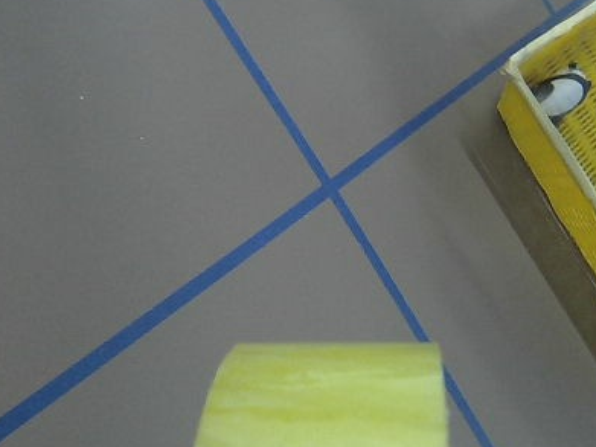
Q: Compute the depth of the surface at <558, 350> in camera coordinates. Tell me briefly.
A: Approximately 0.676 m.
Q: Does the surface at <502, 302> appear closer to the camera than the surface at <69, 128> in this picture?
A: No.
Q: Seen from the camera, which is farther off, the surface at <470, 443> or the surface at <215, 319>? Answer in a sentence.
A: The surface at <470, 443> is more distant.
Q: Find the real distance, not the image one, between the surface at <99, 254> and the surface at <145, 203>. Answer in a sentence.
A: That's roughly 0.044 m.
